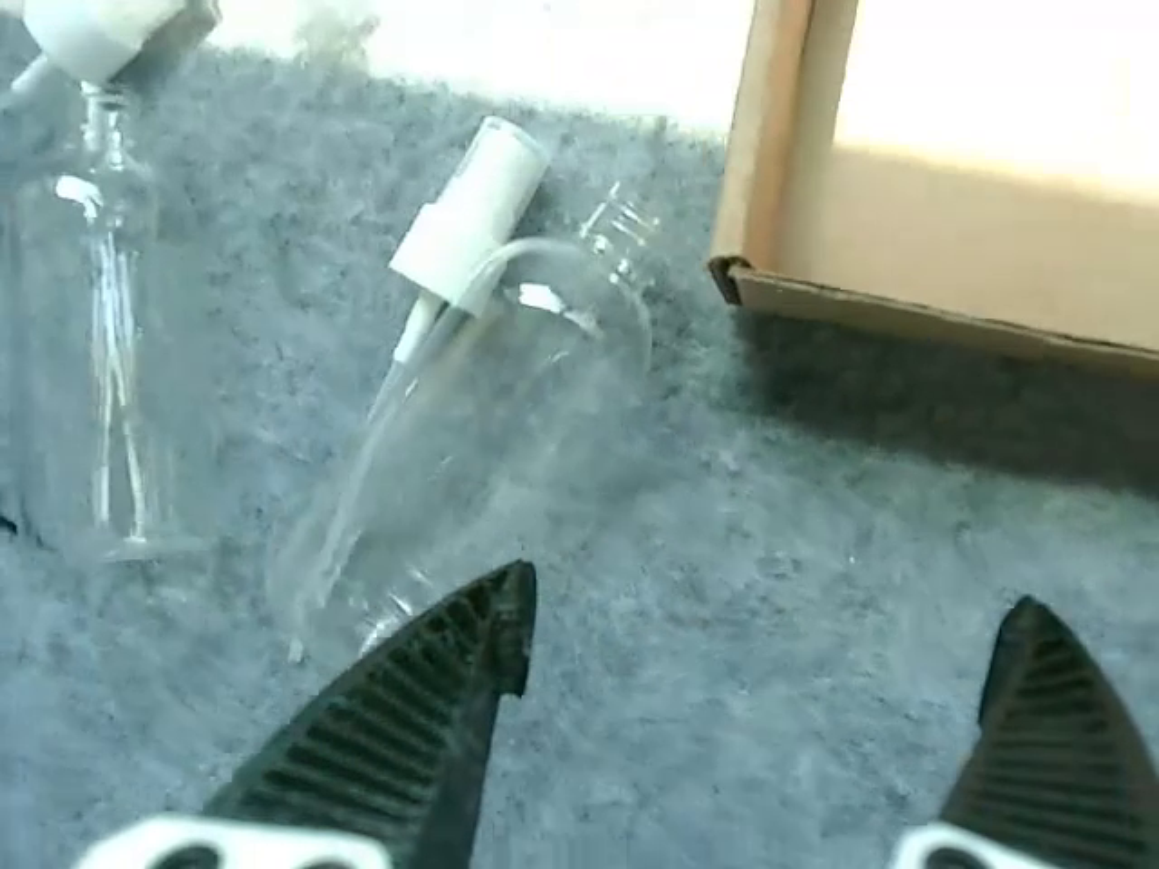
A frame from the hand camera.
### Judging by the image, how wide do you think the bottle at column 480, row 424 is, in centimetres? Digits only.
4.9

